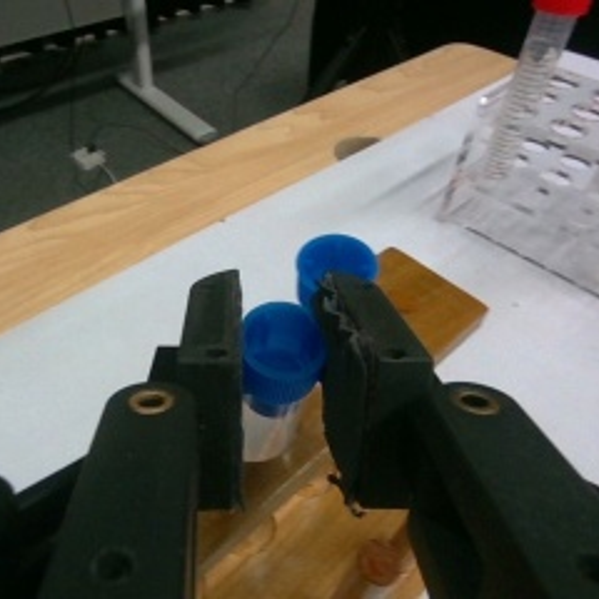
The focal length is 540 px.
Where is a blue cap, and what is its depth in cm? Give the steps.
Pixel: (283, 335)
Edge pixels: (283, 303), (283, 410)
Apparent span = 410 - 303 = 107 px
True span: about 1.8 cm
Depth = focal length * true span / apparent span = 540 * 1.8 / 107 = 9.1 cm
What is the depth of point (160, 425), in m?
0.066
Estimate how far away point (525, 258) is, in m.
0.294
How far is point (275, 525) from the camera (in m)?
0.178
